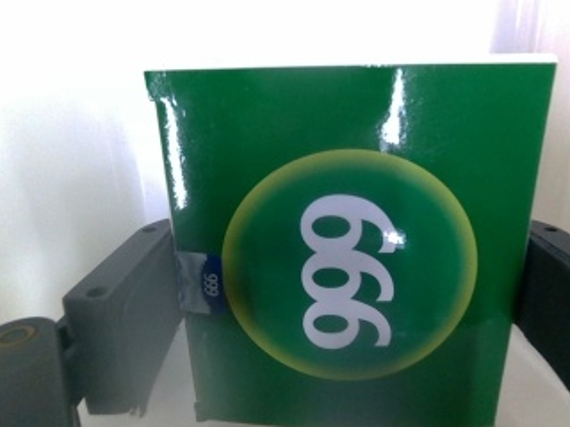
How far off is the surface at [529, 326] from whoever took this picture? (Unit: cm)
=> Approx. 8.2 cm.
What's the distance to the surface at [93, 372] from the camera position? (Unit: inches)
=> Approx. 2.7 in.
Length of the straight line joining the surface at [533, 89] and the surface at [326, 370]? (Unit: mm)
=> Approx. 71 mm.
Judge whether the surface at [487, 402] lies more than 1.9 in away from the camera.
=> Yes.
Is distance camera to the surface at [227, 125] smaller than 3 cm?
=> No.
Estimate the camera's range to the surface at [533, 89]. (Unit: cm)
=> Approx. 6.6 cm.
